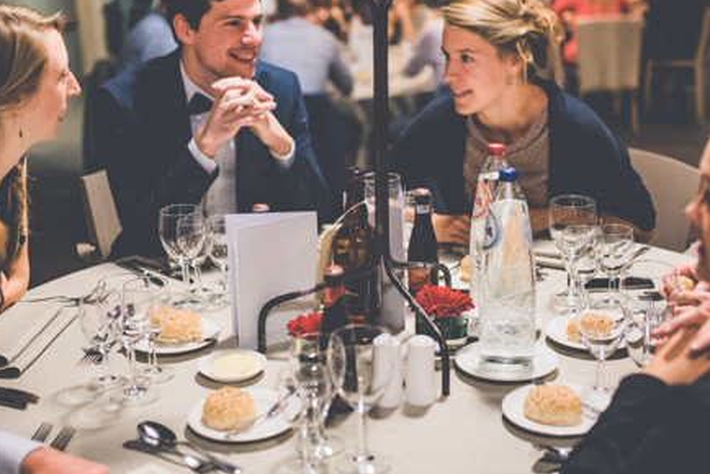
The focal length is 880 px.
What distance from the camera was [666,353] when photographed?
46.8 inches

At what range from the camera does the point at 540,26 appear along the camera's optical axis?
2399 mm

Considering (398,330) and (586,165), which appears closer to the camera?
(398,330)

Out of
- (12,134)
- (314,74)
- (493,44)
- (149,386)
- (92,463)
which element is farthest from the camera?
(314,74)

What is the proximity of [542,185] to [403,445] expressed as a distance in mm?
1253

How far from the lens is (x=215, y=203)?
8.05 ft

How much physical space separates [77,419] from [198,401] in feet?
0.64

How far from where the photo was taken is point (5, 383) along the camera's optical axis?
1.55m

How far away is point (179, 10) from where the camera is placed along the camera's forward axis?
2.43 meters

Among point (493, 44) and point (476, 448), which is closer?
point (476, 448)

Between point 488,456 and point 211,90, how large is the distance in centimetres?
150

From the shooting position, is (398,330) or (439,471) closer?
(439,471)

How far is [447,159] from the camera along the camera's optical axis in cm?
252

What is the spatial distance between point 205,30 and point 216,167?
1.47 feet

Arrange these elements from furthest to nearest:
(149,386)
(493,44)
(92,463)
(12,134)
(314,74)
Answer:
1. (314,74)
2. (493,44)
3. (12,134)
4. (149,386)
5. (92,463)

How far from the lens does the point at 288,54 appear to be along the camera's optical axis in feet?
14.7

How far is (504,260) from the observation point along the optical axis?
1546 mm

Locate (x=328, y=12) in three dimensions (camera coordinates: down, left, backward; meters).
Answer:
(-1.47, 0.18, -5.67)

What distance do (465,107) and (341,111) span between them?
2416 millimetres

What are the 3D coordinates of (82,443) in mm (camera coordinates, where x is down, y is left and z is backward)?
(315, 416, -1351)

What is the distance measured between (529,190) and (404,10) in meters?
4.32

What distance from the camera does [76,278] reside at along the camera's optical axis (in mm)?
2056

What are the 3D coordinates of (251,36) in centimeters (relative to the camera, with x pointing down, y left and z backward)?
(-56, 29, -241)
